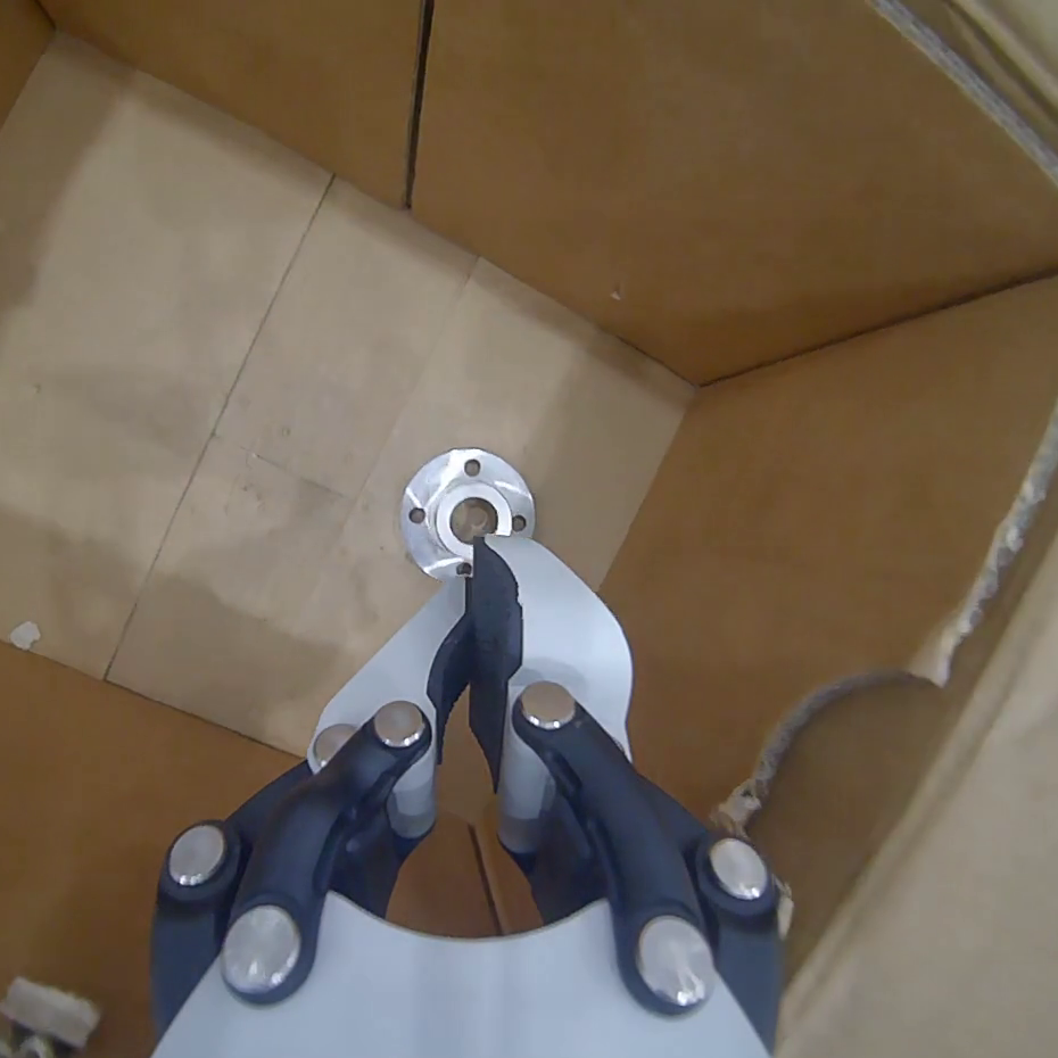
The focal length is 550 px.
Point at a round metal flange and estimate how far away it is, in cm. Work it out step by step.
Location: (462, 498)
Edge pixels: (405, 544), (519, 474)
Apparent size = sqrt((519 - 405)^2 + (544 - 474)^2) = 134 px
Physical size ≈ 5.5 cm
Depth = focal length * physical size / apparent size = 550 * 5.5 / 134 = 22.6 cm
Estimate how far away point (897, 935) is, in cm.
9.5
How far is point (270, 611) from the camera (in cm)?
22.7
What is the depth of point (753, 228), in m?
0.133
